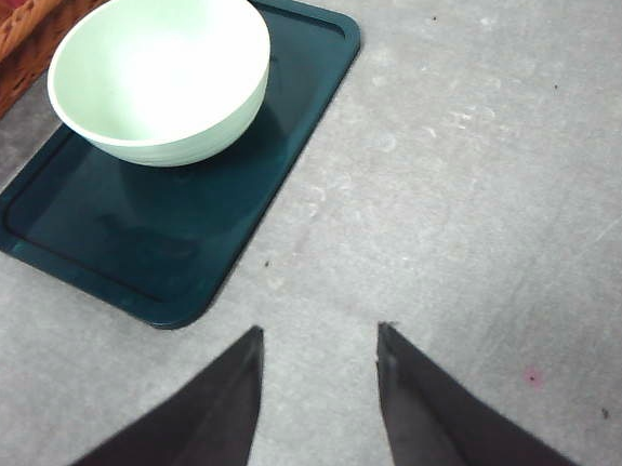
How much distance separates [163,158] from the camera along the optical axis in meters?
0.279

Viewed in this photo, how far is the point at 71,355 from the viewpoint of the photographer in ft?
0.913

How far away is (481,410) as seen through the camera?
83 mm

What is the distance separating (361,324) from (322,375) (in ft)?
0.115

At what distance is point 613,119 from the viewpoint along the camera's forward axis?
0.326 m

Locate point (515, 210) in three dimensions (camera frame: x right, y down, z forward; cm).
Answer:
(12.6, -1.4, 30.1)

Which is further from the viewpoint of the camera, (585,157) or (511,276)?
(585,157)

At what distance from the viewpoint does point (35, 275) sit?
0.302 metres

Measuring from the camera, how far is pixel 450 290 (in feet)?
0.921

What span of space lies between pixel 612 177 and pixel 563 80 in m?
0.083

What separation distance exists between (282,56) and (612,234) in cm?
25.4

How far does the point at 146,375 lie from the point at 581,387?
0.752 feet

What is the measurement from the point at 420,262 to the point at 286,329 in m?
0.088

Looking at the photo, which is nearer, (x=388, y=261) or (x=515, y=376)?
(x=515, y=376)

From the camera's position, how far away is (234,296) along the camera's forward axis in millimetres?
288

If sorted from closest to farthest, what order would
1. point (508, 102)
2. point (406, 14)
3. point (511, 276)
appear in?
point (511, 276), point (508, 102), point (406, 14)

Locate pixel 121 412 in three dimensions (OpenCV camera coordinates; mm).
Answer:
(-100, 95, 263)

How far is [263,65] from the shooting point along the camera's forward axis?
285 mm

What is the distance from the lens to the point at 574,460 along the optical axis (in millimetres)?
238

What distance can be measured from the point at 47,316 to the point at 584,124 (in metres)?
0.360

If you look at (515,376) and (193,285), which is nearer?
(515,376)

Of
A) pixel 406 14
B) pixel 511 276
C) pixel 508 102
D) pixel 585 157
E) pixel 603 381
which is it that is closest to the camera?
pixel 603 381

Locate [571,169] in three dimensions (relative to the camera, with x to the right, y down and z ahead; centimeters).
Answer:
(16.7, -4.1, 31.1)
